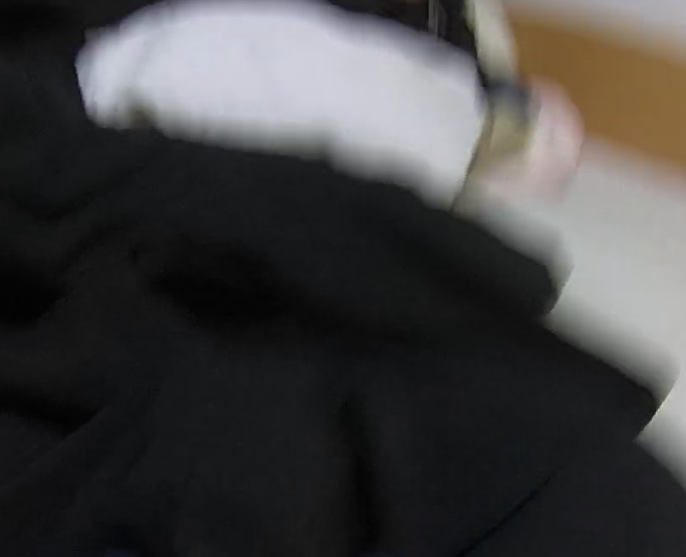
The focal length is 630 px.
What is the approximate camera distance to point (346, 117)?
0.49 m

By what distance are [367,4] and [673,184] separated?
56.7cm

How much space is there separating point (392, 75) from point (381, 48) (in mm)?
35

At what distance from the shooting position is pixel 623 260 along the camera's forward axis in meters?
0.56

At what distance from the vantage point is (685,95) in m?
0.85

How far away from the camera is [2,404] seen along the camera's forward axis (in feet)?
0.50

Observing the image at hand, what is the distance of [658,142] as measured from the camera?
897 mm

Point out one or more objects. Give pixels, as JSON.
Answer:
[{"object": "black garment", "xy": [256, 374]}]

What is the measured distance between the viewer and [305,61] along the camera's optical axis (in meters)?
0.50

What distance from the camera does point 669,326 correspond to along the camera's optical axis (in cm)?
42.7

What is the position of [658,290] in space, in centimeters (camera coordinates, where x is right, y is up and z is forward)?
(27.9, 0.2, 50.3)

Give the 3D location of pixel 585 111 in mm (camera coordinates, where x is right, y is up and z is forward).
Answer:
(406, 290, 964)

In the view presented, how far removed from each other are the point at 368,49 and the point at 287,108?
14.0 centimetres

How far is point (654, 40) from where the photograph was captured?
0.86 metres
